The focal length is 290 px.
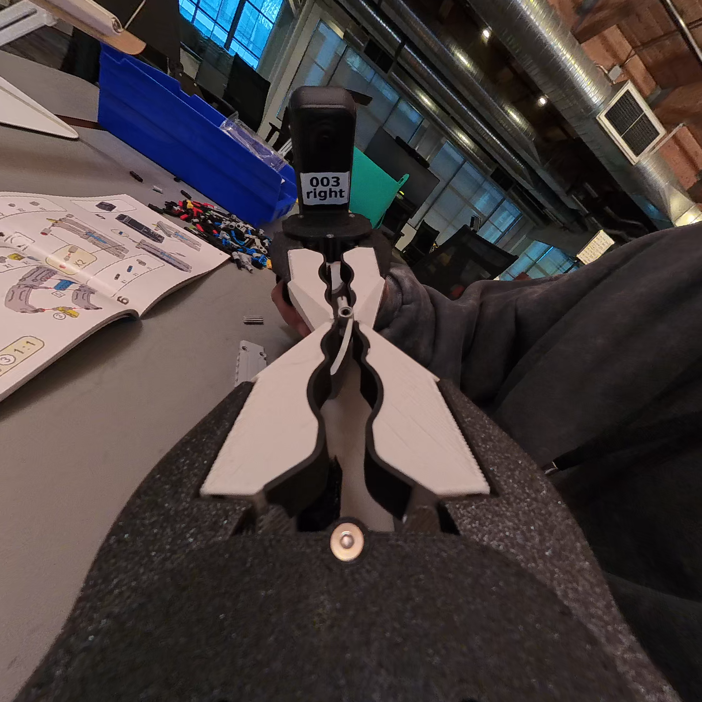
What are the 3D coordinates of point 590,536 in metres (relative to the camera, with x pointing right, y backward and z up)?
(0.199, -0.245, -0.154)

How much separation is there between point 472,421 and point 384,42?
679.6 centimetres

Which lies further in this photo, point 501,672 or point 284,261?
point 284,261

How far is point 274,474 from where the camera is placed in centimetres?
6.7

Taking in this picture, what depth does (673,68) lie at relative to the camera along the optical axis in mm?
2852

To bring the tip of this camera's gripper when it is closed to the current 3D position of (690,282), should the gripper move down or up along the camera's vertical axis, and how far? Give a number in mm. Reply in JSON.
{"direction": "up", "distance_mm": 44}

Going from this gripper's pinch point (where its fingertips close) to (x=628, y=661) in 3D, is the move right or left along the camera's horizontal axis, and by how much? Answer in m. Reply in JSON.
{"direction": "right", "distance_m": 0.040}

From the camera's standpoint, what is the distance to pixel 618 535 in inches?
8.97

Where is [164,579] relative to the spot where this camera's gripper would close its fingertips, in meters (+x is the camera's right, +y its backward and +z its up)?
(-0.030, 0.106, -0.051)

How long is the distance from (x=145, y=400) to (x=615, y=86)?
14.932ft

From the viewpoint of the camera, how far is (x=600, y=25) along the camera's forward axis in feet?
8.862

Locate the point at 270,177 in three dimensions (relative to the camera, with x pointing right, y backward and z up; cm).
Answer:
(-13.0, -47.3, 27.8)

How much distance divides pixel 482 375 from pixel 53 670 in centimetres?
42.9

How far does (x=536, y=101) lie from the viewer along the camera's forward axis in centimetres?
397.6

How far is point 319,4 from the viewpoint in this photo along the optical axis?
4.905 metres

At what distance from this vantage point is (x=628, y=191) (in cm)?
343.5

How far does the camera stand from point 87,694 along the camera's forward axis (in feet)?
0.121

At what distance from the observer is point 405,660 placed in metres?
0.040

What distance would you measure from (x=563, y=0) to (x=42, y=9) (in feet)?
15.417

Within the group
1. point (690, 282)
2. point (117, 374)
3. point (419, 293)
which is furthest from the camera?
point (419, 293)

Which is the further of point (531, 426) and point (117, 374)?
point (531, 426)

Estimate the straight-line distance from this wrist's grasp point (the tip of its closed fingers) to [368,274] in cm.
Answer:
6.1

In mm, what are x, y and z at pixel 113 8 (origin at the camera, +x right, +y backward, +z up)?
(-261, -324, 376)

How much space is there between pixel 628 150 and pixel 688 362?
4208 mm

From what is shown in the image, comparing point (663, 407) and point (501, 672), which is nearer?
point (501, 672)

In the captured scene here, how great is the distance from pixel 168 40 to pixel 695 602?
29.88 inches

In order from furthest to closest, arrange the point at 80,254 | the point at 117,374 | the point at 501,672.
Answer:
the point at 80,254 > the point at 117,374 > the point at 501,672
